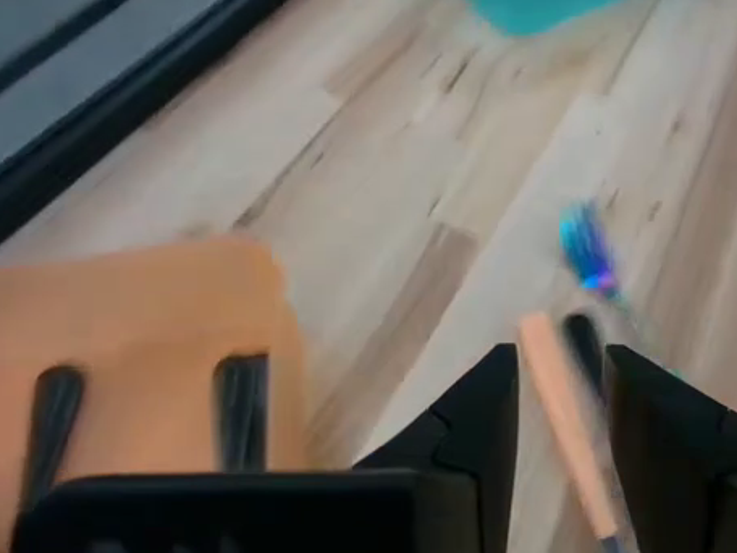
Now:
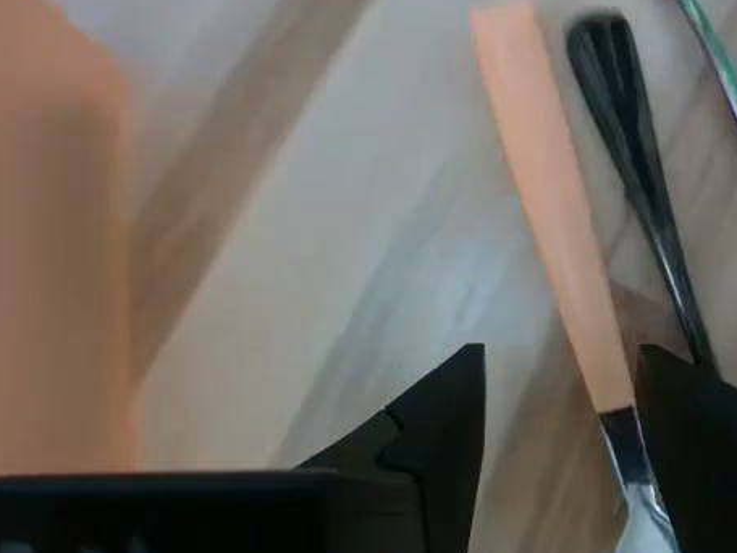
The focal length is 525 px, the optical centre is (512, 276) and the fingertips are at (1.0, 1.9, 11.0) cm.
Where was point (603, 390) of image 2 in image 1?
[601, 528]
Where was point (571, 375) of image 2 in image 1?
[580, 522]
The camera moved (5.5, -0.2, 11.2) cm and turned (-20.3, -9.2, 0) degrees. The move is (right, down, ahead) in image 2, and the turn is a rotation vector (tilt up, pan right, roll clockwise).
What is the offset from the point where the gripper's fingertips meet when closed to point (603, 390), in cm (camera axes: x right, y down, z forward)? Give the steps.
In image 1: (601, 528)
Lens distortion: small
Without the rotation = (601, 528) rotated by (20.3, 9.2, 0) degrees = (678, 330)
Disparity in x = 678 - 603 = 75 px
Pixels from centre = 678 - 512 = 166 px
Depth = (focal length * move right - pixels from centre * move ahead) / disparity = (525 * 5.5 - 166 * 11.2) / 75 = (2887.5 - 1859.2) / 75 = 1028.3 / 75 = 13.7 cm
Right of the camera = (x - centre x) * depth / focal length = (603 - 512) * 13.7 / 525 = 2.4 cm
Down from the camera = (y - centre y) * depth / focal length = (390 - 276) * 13.7 / 525 = 3.0 cm
From the fingertips = (right, down, depth) - fingertips = (2.4, 3.0, 13.7) - (1.0, 1.9, 11.0) = (1.4, 1.1, 2.7) cm
Is that point where the fingertips would close? no
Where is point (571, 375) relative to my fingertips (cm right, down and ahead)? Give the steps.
In image 1: (580, 522)
Lens distortion: small
Without the rotation = (580, 522) rotated by (20.3, 9.2, 0) degrees = (658, 324)
Disparity in x = 658 - 571 = 87 px
Pixels from centre = 658 - 512 = 146 px
Depth = (focal length * move right - pixels from centre * move ahead) / disparity = (525 * 5.5 - 146 * 11.2) / 87 = (2887.5 - 1635.2) / 87 = 1252.3 / 87 = 14.4 cm
Right of the camera = (x - centre x) * depth / focal length = (571 - 512) * 14.4 / 525 = 1.6 cm
Down from the camera = (y - centre y) * depth / focal length = (375 - 276) * 14.4 / 525 = 2.7 cm
From the fingertips = (right, down, depth) - fingertips = (1.6, 2.7, 14.4) - (1.0, 1.9, 11.0) = (0.6, 0.8, 3.4) cm
Is that point where the fingertips would close? no
